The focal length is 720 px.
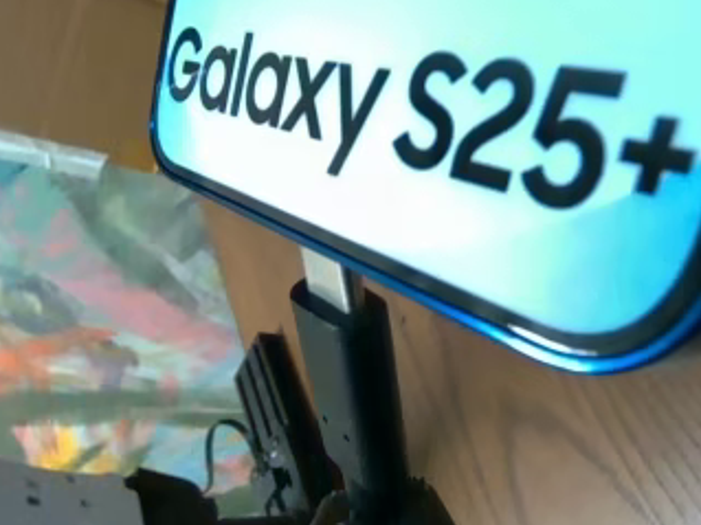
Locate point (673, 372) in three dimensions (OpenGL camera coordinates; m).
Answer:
(0.143, -0.049, -0.311)

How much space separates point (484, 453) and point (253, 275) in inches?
14.14

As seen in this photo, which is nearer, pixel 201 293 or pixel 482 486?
pixel 482 486

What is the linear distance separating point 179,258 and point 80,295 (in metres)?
0.148

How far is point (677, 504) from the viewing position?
0.299 meters

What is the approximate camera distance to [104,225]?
95.1 centimetres

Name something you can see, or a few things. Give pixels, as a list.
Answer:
- charger (350, 387)
- phone (499, 69)

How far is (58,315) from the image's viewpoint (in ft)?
3.362

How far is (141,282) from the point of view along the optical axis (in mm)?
1035

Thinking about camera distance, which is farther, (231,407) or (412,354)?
(231,407)

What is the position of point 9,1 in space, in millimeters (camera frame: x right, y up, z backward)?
(-345, 265, -730)

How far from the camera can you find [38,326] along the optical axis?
40.34 inches

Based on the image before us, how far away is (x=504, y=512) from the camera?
381mm

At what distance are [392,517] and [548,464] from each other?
0.306 meters

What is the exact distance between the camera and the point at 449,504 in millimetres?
420

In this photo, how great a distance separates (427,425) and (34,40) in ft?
1.965

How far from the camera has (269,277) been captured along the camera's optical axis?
672 millimetres

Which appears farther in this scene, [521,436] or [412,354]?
[412,354]
